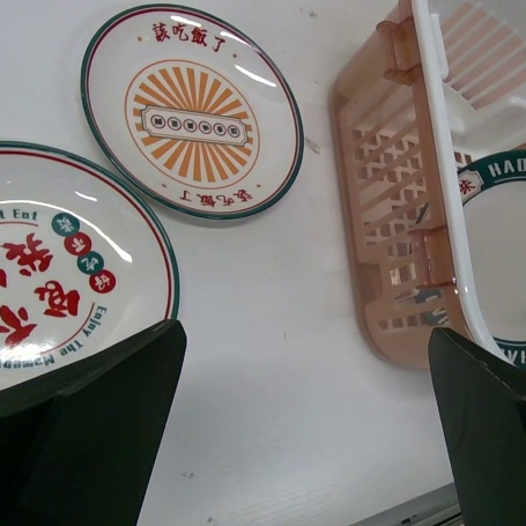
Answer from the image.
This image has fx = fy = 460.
The left/right displacement of the red-character plate at (x=34, y=272) relative to the tool tip is 19.7 cm to the left.
The forward offset of the sunburst plate at (x=190, y=112) from the gripper's fingertips along the tool axis is 29.1 cm.
The red-character plate at (x=34, y=272) sits 31.5 cm from the camera.
